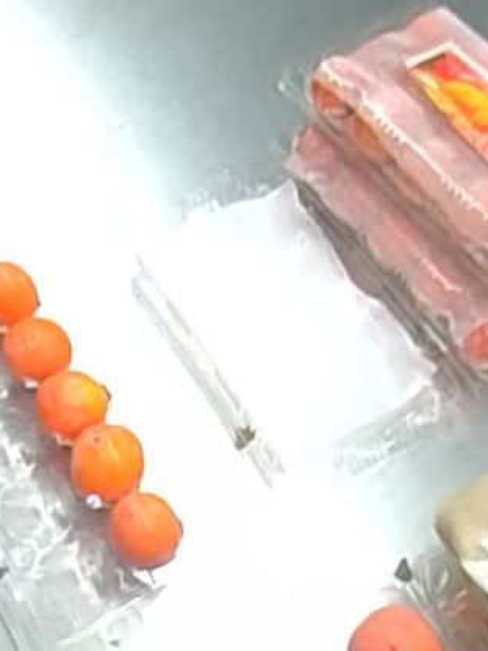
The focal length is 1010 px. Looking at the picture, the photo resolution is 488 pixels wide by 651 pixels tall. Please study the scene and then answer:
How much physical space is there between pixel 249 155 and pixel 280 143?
0.081 ft

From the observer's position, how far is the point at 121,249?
692 mm

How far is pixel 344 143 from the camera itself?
68.7cm

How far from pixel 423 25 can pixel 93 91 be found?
25.9 cm

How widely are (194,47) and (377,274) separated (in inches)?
10.78

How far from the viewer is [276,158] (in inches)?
28.84

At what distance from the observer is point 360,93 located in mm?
659

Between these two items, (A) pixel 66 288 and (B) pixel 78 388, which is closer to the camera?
(B) pixel 78 388

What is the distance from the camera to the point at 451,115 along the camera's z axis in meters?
0.655

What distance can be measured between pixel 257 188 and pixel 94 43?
0.203 m

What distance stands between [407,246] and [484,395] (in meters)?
0.111

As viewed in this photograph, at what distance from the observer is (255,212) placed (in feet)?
2.376

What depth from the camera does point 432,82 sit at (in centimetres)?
67.2

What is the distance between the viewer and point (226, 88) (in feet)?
2.668

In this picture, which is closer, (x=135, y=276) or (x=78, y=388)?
(x=78, y=388)

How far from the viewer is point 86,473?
0.566m

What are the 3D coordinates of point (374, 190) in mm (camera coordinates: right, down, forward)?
(89, -93, 690)

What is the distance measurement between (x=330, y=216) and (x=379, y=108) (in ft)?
0.306

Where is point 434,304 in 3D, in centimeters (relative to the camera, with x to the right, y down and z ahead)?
(12.5, -1.4, 66.6)

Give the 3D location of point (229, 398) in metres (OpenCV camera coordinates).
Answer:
(-0.010, 0.046, 0.645)
